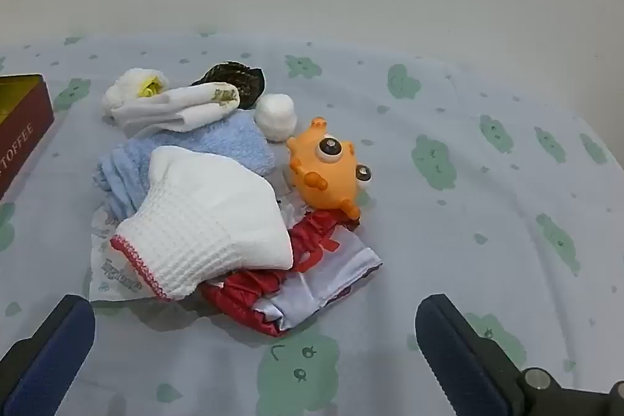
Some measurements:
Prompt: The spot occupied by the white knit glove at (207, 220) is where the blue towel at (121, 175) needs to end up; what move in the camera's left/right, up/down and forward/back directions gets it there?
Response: right 2.4 inches / down 0.9 inches / back 1.6 inches

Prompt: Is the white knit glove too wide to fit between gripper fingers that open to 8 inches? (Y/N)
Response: N

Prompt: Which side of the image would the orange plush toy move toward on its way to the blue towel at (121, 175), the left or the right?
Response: left

